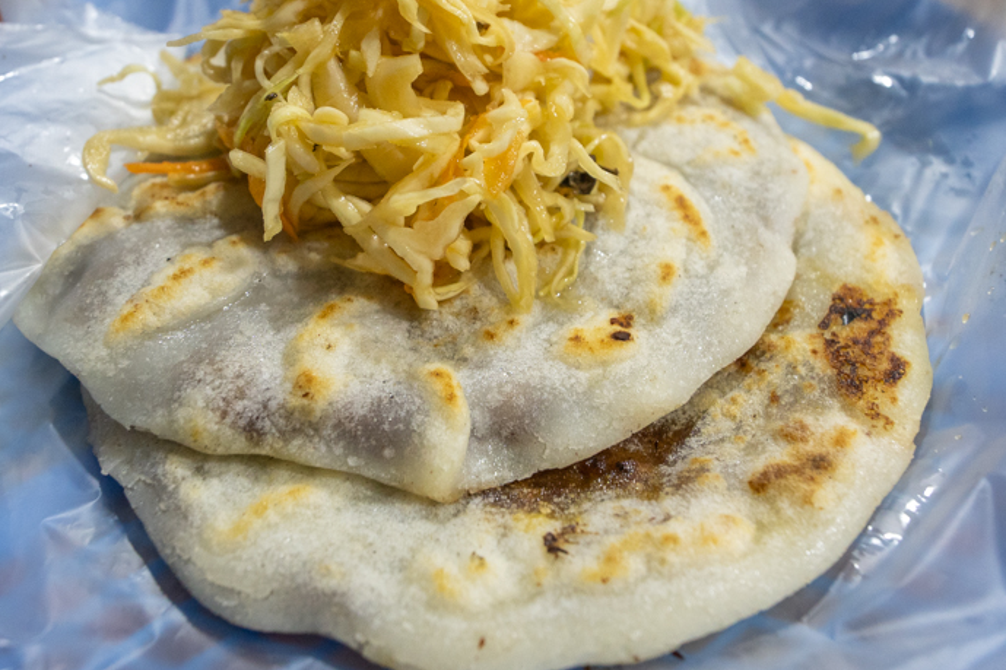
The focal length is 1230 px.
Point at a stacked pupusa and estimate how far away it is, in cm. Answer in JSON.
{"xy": [485, 308], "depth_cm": 17.2}
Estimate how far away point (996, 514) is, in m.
0.156
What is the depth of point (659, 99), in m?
0.205
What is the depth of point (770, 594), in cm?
14.7
